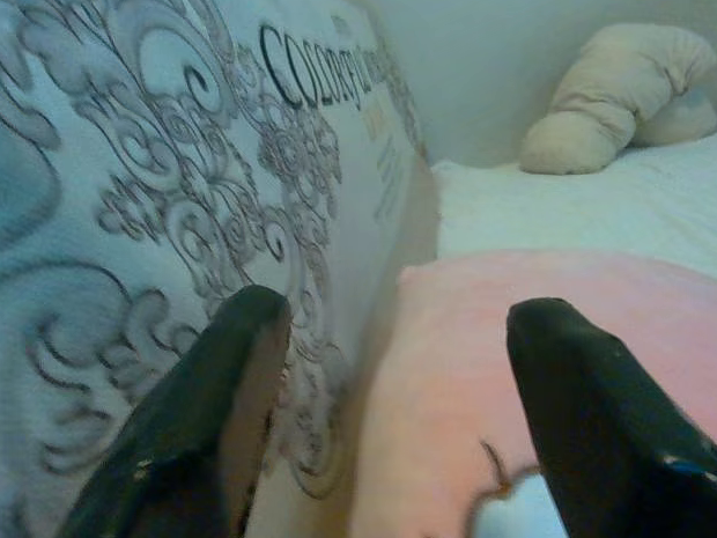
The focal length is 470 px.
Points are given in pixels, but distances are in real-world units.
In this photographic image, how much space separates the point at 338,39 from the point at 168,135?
43.1 cm

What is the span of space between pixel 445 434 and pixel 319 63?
1.162 feet

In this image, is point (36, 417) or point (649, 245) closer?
point (36, 417)

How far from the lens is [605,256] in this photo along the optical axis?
32.6 centimetres

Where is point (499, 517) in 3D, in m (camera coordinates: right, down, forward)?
(0.044, 0.078, 0.149)

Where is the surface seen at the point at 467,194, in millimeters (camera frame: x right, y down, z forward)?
(218, -147, 943)

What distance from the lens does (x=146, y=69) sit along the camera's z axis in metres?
0.173

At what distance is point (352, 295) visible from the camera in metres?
0.342

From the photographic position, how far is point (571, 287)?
0.281m

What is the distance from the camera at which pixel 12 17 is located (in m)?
0.125

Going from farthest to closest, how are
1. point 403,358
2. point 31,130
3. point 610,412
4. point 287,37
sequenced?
point 287,37, point 403,358, point 31,130, point 610,412

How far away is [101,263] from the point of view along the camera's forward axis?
0.421 ft

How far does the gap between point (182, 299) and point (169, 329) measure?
0.041ft

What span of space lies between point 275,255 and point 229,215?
1.55 inches

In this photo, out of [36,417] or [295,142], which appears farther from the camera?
[295,142]

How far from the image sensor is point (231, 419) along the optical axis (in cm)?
6.4

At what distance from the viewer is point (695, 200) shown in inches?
28.97

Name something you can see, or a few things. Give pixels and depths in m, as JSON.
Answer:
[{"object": "pink pillow", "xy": [451, 360], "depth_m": 0.225}]
